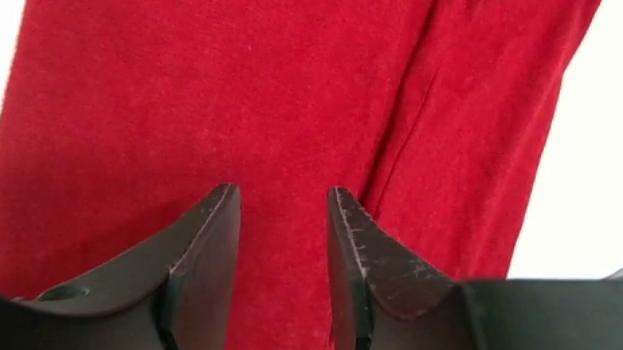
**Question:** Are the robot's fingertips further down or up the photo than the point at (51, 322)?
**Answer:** up

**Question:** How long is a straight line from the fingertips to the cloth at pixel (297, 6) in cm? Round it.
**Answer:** 7cm

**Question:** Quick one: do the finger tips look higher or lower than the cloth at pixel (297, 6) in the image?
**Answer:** lower

